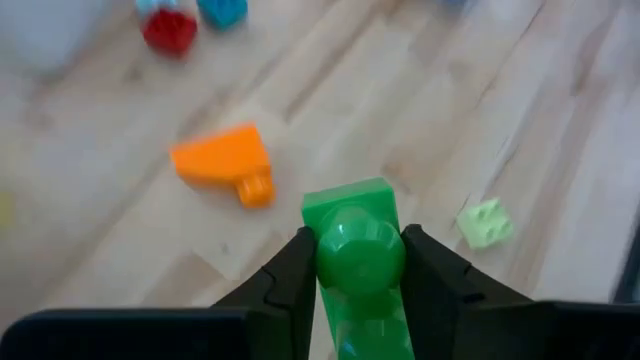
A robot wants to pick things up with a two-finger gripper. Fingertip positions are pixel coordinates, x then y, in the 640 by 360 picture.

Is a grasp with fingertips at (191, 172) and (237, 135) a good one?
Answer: No

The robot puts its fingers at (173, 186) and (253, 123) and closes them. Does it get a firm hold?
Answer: Yes

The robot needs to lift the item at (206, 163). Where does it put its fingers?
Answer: [[174, 186], [272, 152]]

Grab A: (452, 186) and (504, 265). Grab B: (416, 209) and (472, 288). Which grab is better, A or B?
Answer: A

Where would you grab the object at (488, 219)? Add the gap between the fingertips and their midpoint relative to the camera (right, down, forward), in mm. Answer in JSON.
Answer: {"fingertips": [[449, 251], [507, 199]], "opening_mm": 77, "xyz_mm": [133, 35, 274]}

